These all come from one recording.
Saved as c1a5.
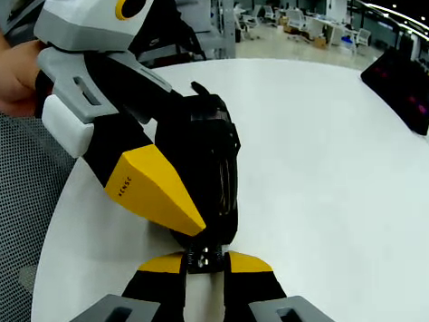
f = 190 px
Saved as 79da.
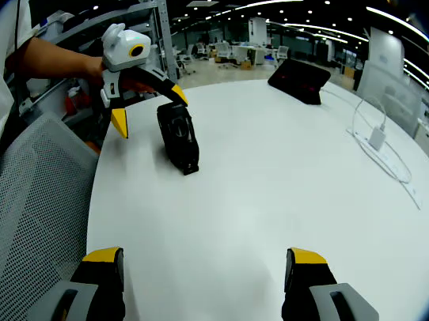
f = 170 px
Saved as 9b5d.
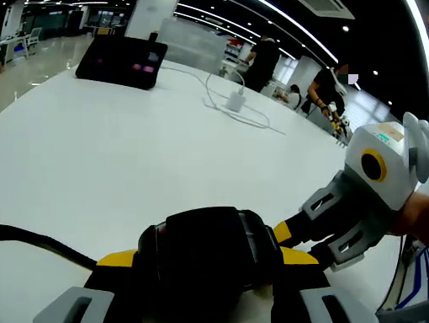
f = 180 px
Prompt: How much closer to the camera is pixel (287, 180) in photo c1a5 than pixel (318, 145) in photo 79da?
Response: 0.113 metres.

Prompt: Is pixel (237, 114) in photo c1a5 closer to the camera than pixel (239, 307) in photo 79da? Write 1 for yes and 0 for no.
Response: 0

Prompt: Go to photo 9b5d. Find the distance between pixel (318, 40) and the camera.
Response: Approx. 3.363 metres.

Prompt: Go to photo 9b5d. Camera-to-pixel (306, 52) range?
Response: Approx. 4.702 metres.

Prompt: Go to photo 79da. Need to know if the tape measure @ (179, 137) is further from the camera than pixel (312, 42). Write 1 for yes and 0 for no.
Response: 0

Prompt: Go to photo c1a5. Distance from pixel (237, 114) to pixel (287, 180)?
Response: Approx. 0.114 metres.

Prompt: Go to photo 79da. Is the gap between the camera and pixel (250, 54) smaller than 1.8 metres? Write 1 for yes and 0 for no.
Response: 0

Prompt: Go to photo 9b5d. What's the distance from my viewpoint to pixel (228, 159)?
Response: Approx. 0.297 metres.

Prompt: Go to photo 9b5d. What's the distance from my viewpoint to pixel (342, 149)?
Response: Approx. 1.104 metres.

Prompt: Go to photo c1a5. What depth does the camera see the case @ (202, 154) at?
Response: Approx. 0.102 metres.

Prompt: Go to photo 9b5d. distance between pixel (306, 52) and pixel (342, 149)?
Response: Approx. 5.587 metres.

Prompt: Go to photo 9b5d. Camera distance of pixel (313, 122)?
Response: Approx. 1.376 metres.

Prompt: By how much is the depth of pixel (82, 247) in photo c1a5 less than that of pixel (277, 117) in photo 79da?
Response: 0.239 metres.

